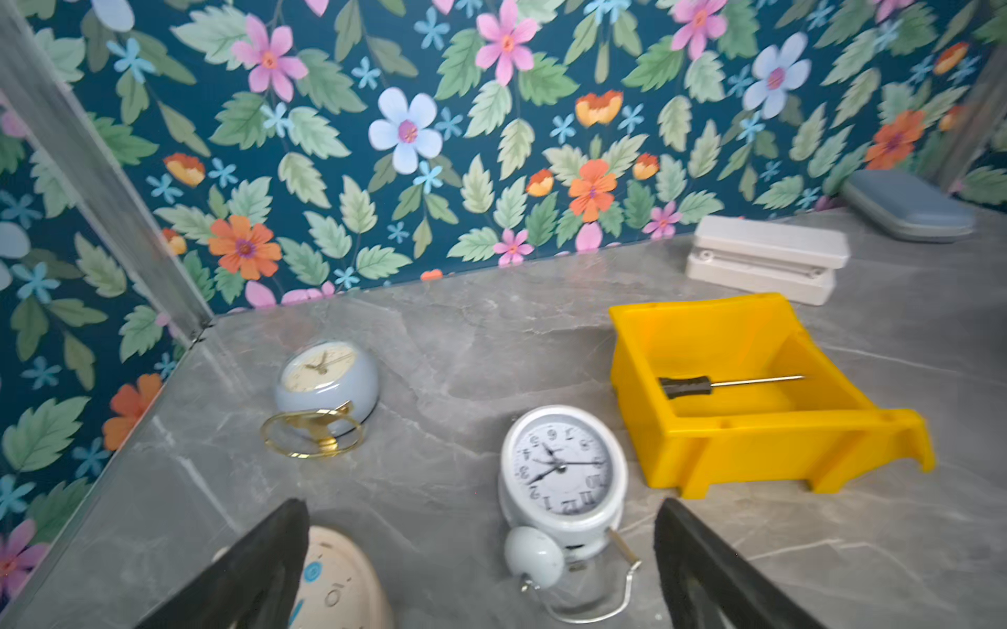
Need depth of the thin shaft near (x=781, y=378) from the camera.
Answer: About 30.5 cm.
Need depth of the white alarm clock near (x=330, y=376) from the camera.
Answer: About 31.1 cm.
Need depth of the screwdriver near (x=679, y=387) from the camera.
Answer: About 31.1 cm.
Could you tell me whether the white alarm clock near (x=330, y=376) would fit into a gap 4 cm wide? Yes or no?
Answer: No.
